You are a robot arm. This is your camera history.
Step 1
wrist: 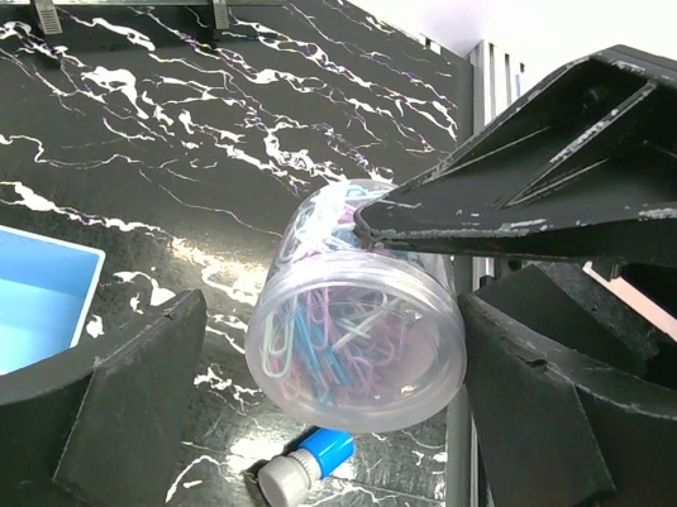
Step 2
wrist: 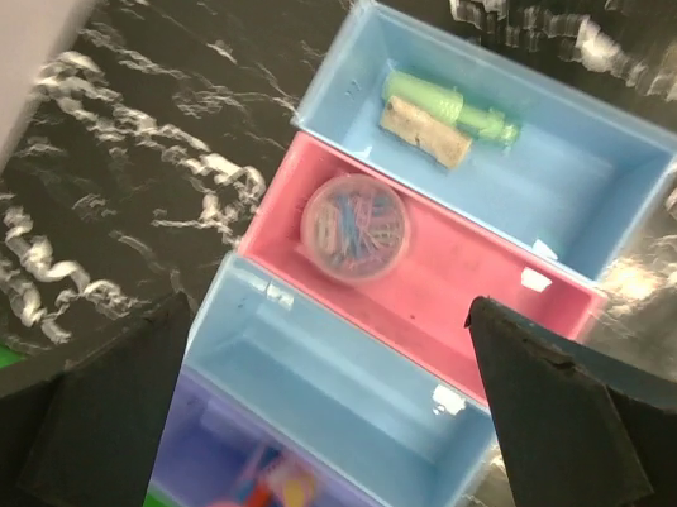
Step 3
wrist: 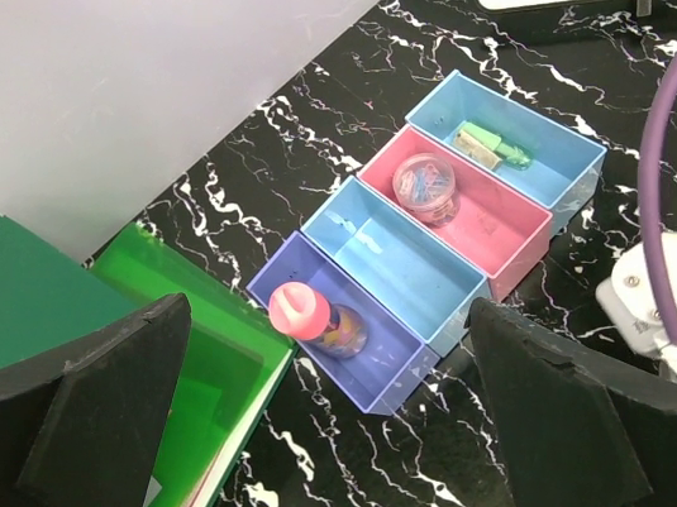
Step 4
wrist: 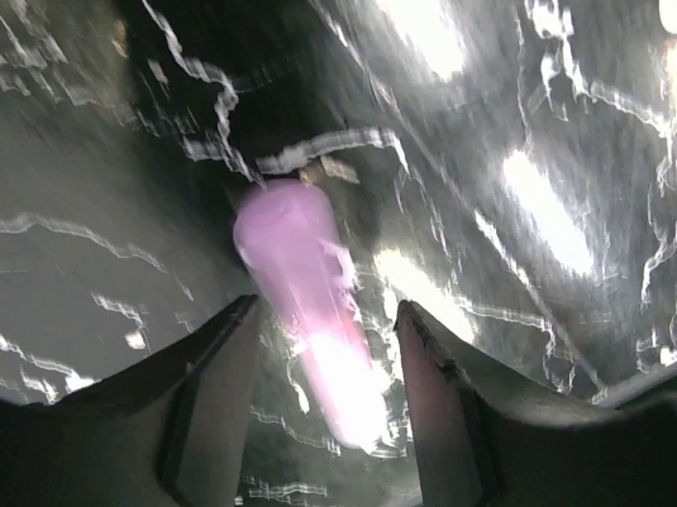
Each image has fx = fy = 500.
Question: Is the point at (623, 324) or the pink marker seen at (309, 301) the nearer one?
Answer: The pink marker seen at (309, 301)

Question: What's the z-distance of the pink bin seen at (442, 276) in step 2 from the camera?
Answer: 30.9 centimetres

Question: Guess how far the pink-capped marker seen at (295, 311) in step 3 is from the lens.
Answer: 37.8 centimetres

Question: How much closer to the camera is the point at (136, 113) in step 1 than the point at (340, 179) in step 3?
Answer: 18.4 centimetres

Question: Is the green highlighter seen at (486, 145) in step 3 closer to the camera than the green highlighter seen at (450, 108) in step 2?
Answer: No

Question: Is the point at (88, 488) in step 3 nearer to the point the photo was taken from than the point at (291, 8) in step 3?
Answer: Yes

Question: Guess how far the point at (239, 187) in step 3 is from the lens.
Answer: 62.9 centimetres

